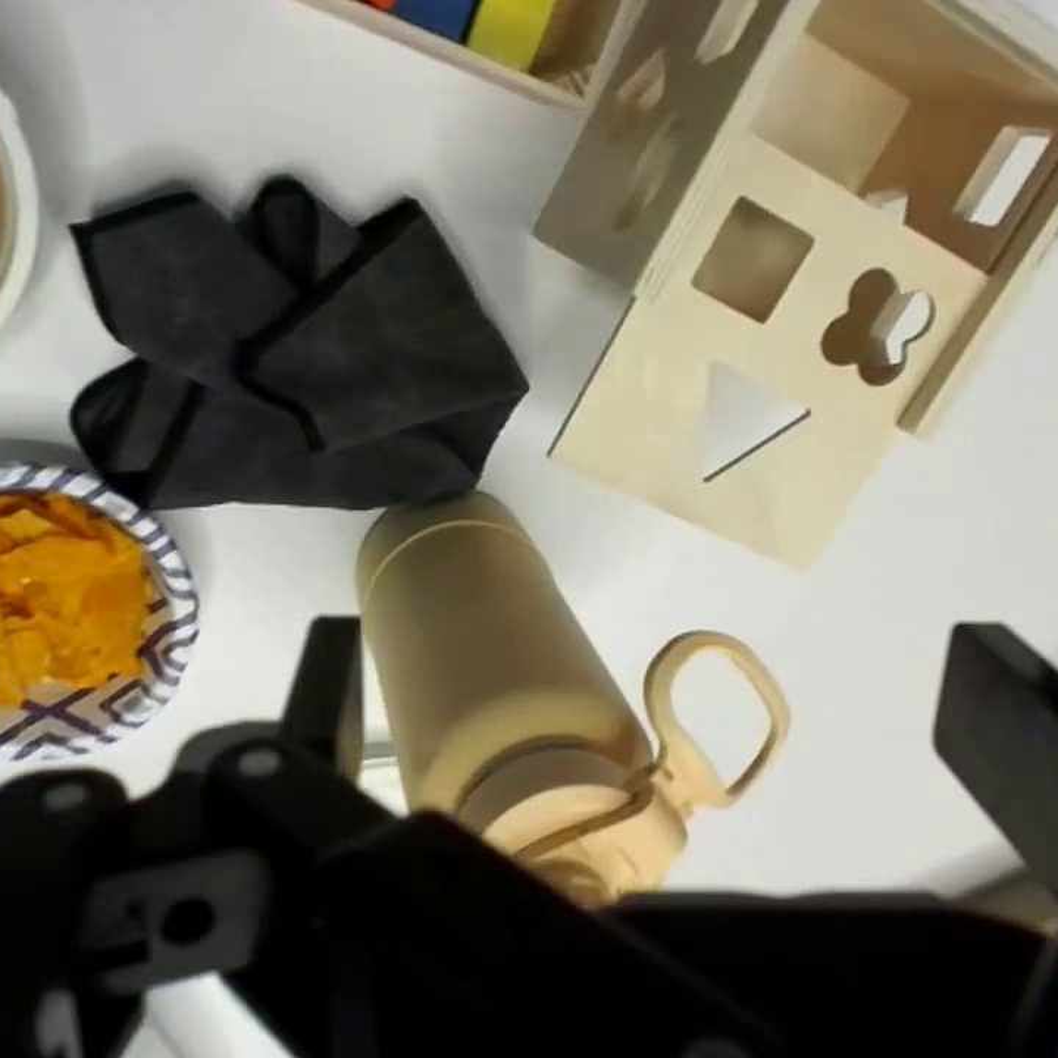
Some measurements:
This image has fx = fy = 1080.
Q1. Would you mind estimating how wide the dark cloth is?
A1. 17.1 cm

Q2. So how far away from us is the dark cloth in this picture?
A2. 46.6 cm

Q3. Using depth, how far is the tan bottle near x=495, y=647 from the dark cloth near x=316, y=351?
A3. 15.6 cm

